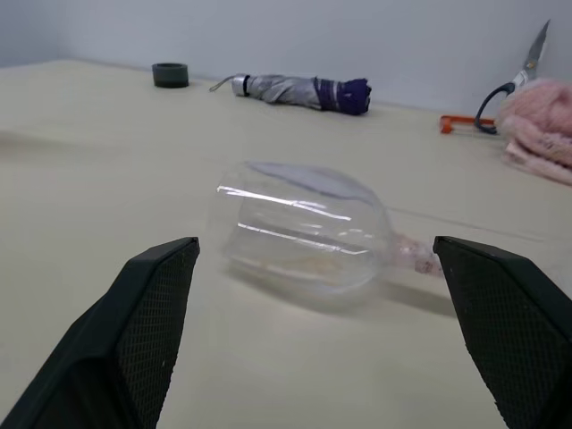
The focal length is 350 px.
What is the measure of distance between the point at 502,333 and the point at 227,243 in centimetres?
18.6

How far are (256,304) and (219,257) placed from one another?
46 mm

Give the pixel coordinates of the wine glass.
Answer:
(304, 228)

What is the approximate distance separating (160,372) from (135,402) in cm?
1.1

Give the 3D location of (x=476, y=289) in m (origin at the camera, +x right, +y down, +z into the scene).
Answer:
(0.046, 0.018, 0.082)

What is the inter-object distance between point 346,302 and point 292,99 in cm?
44.4

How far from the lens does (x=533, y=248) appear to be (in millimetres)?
260

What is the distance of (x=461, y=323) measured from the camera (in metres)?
0.09

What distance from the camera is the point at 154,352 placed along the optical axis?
6.9 centimetres

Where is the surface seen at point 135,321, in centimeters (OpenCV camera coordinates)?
(-2.6, 1.9, 6.2)

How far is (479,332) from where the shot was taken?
8.0cm

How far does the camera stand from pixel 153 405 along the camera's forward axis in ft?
0.22

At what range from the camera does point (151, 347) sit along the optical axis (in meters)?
0.07

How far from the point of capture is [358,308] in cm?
19.5

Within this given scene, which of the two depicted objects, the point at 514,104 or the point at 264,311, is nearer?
the point at 264,311

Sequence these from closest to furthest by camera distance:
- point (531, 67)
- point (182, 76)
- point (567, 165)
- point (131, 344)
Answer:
point (131, 344), point (567, 165), point (531, 67), point (182, 76)

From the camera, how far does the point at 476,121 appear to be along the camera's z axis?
0.53 m

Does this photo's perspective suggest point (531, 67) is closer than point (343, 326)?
No
